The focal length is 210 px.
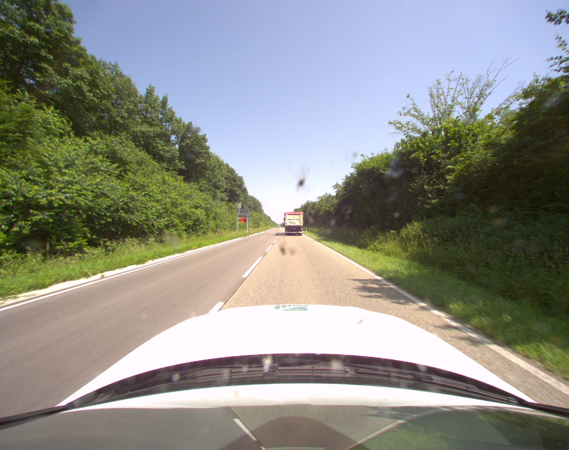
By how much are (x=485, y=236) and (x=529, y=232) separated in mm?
968

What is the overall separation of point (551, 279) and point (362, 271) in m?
3.89

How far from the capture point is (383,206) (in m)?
16.6

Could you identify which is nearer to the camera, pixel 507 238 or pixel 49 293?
pixel 49 293

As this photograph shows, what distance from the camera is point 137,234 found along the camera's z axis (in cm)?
1488

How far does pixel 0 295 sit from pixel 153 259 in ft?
16.4

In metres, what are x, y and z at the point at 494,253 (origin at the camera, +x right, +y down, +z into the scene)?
(5.41, 0.76, 5.60)

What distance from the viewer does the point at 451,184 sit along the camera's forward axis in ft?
34.2

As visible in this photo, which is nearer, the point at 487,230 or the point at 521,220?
the point at 521,220

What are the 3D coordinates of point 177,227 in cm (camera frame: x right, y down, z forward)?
(-1019, 33, 1956)

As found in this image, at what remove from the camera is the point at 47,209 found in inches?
351

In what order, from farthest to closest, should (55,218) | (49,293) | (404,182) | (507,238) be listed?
(404,182), (55,218), (507,238), (49,293)

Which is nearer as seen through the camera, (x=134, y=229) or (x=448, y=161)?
(x=448, y=161)

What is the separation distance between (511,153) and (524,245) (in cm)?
369

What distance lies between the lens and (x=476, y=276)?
5.53 meters

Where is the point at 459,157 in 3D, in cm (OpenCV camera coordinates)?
(710, -269, 882)

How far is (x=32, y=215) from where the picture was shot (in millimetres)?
8521

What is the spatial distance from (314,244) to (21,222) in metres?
14.5

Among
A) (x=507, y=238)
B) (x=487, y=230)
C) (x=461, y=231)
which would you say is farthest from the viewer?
(x=461, y=231)

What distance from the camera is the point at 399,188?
48.3 ft

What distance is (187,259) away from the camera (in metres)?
9.55

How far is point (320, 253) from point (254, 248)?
181 inches

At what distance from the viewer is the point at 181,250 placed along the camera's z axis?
40.2 ft
